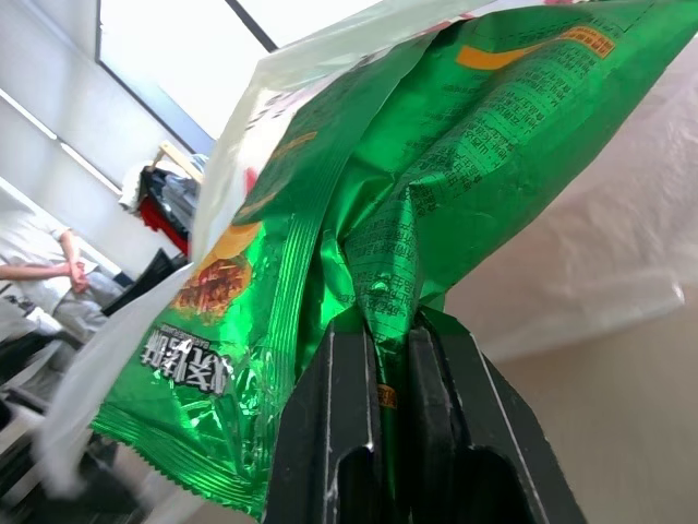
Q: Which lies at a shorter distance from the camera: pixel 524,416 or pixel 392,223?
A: pixel 524,416
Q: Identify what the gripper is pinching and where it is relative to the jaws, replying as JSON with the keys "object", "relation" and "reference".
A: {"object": "shiny green packet", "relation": "between", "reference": "black gripper jaws"}
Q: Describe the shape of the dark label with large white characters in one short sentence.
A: The dark label is roughly rectangular.
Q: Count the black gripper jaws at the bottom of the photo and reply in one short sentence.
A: There are two black gripper jaws.
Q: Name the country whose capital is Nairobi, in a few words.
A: Kenya
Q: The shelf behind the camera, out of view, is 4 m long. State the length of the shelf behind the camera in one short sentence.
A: The shelf behind the camera is 4 m long.
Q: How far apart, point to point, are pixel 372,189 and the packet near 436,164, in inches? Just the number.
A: 0.8
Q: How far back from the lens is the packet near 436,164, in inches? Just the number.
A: 3.8
